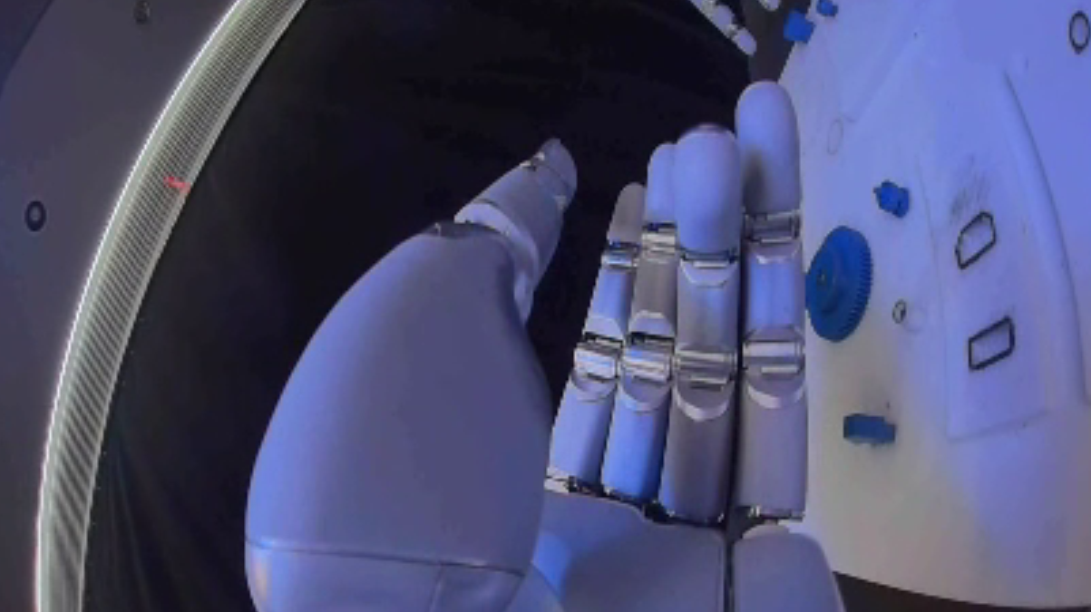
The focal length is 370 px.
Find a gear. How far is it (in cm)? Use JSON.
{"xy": [842, 284], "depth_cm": 18.0}
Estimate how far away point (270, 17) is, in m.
1.094
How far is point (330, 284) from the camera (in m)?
0.754
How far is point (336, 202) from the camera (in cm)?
81.9
